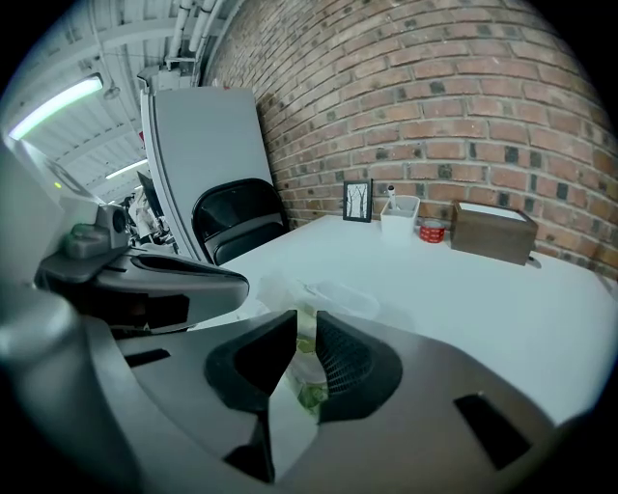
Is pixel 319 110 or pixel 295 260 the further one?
pixel 319 110

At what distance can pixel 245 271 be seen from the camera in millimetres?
356

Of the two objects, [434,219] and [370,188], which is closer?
[434,219]

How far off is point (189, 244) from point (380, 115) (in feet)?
2.816

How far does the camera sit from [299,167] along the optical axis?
662 mm

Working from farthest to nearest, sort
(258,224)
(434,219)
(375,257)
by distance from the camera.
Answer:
(258,224)
(434,219)
(375,257)

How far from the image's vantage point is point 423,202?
0.365 m

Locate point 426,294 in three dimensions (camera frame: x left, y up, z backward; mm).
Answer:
(-187, -81, -187)

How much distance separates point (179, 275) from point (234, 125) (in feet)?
2.593

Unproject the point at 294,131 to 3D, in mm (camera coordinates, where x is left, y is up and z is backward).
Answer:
(64, 524, -582)

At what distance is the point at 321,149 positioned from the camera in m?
0.537

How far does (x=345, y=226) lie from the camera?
50.2 centimetres

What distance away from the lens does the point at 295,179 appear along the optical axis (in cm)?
72.2

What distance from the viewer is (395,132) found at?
0.330m

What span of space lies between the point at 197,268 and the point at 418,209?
53.5 centimetres

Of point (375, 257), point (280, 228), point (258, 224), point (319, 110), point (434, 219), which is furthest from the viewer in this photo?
point (280, 228)

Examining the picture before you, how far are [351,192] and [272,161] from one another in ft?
1.797

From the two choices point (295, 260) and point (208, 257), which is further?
point (208, 257)

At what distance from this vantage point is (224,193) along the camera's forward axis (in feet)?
1.832

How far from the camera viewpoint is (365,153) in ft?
1.404

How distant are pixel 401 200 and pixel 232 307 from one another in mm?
500

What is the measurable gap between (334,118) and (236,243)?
0.657 meters

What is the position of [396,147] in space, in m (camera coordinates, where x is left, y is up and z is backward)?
(-0.265, 0.289, -0.350)
